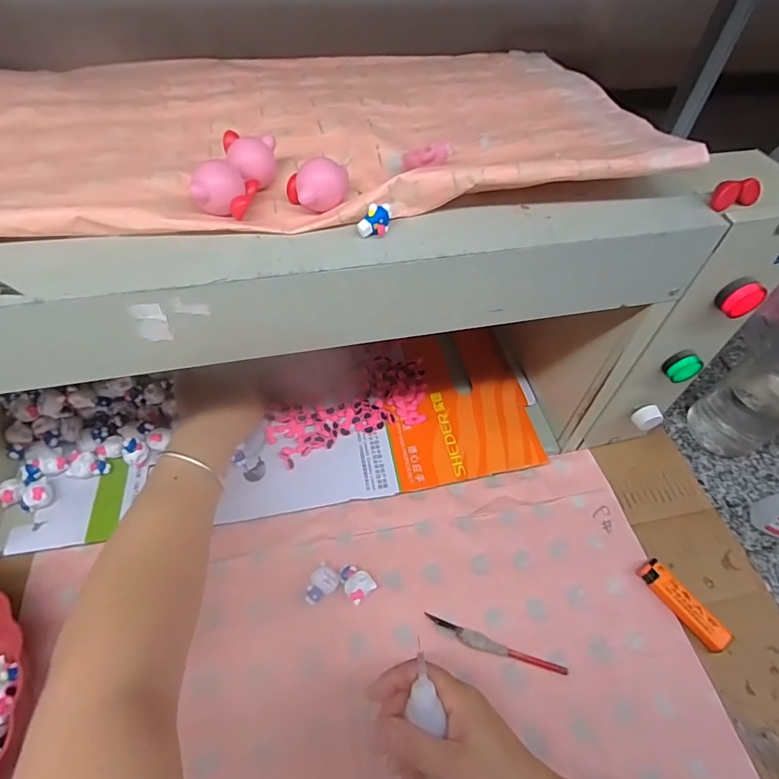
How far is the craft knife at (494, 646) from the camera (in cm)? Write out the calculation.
Opposite edges: (431, 620), (568, 674)
Actual span parallel to the image plane ≈ 12.5 cm
Span in pixels = sqrt((568 - 431)^2 + (674 - 620)^2) = 147 px
Focal length ≈ 460 px
Distance from the camera = focal length * actual span / span in pixels = 460 * 12.5 / 147 = 39.1 cm
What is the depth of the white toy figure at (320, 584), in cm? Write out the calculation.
Opposite edges: (335, 569), (305, 601)
Actual span parallel to the image plane ≈ 3.8 cm
Span in pixels = sqrt((335 - 305)^2 + (601 - 569)^2) = 44 px
Distance from the camera = focal length * actual span / span in pixels = 460 * 3.8 / 44 = 39.7 cm
